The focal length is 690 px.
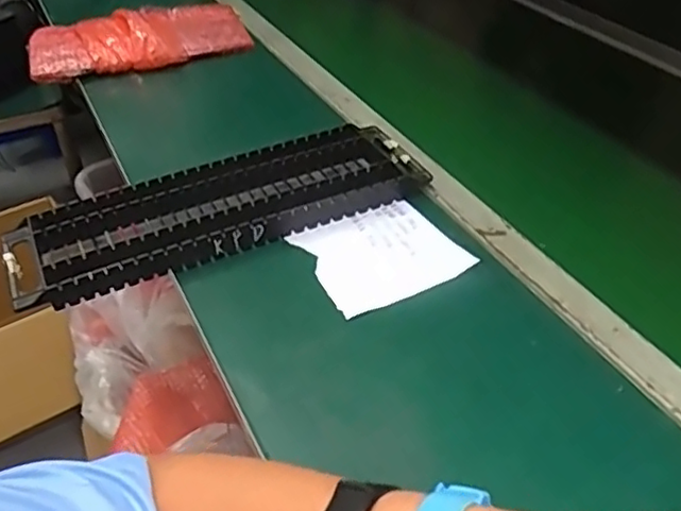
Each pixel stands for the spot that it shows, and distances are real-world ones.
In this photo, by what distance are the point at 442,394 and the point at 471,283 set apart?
0.422 ft

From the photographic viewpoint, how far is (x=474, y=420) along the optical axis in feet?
1.931

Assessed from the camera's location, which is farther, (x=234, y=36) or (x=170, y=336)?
(x=234, y=36)

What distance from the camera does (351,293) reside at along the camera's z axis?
667 millimetres

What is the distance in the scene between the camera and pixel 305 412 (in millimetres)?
574

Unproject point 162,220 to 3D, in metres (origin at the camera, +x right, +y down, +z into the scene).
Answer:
(-0.199, -0.039, 0.753)

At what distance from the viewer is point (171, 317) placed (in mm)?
1054

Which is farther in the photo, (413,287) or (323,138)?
(323,138)

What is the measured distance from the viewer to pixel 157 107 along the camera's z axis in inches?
44.78

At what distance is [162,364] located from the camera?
3.446 ft

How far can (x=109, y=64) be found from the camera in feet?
3.457

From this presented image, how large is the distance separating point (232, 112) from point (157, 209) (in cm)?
47.8

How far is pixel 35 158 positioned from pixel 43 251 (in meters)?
1.553

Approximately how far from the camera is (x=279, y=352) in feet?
1.991

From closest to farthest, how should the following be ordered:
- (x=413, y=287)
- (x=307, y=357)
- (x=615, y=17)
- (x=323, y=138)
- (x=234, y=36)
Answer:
1. (x=307, y=357)
2. (x=413, y=287)
3. (x=323, y=138)
4. (x=234, y=36)
5. (x=615, y=17)

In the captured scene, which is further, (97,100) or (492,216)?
(97,100)

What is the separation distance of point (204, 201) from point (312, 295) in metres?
0.203

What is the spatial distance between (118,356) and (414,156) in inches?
22.63

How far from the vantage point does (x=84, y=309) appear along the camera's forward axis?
3.539 feet

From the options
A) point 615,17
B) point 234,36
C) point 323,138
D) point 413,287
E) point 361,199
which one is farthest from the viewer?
point 615,17

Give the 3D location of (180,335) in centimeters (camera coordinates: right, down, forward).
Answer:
(-25.0, 12.4, 105.1)

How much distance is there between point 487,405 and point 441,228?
0.213 meters

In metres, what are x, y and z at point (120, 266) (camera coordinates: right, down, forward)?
(-0.218, 0.010, 0.665)
